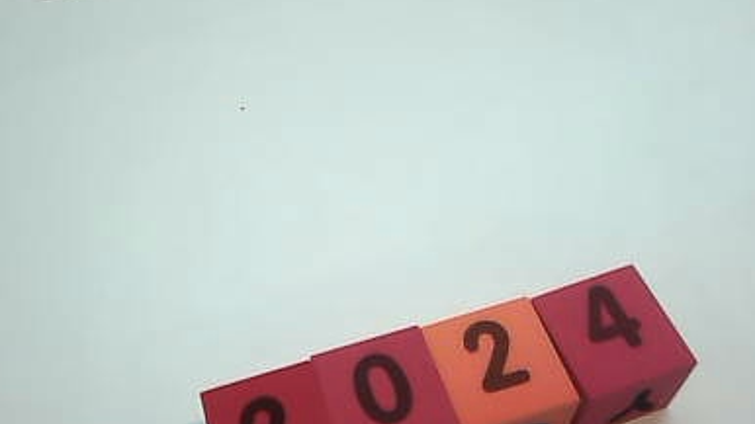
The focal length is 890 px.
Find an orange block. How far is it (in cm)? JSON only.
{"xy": [513, 395], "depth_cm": 37.0}
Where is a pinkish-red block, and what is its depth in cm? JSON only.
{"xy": [626, 356], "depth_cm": 37.6}
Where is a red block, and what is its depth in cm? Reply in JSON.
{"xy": [392, 411], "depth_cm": 37.1}
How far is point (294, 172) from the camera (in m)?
0.52
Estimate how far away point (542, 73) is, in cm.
54.2
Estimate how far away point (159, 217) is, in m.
0.51
